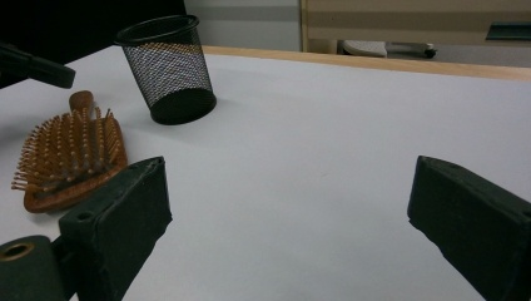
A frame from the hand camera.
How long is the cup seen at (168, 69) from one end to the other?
About 0.125 m
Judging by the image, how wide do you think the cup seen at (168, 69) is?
About 0.076 m
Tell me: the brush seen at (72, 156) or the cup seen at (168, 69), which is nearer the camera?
The brush
